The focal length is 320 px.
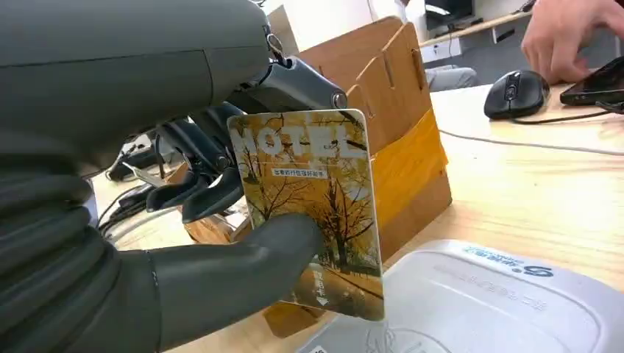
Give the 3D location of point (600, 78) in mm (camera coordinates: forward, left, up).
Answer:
(344, -312, 110)

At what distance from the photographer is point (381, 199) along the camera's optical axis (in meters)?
0.198

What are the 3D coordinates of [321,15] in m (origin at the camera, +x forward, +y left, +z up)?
(0.567, -0.009, 0.295)

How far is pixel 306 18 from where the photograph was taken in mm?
550

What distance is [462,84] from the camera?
6.185 feet

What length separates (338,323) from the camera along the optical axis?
0.430 ft

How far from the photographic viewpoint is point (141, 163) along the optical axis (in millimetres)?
1013

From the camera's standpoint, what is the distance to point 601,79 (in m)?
0.341

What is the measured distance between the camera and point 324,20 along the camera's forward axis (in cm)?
57.0

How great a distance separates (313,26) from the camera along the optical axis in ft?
1.835

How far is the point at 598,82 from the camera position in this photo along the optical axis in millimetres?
337

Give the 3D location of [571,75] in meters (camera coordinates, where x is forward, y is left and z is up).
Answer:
(0.382, -0.312, 0.126)
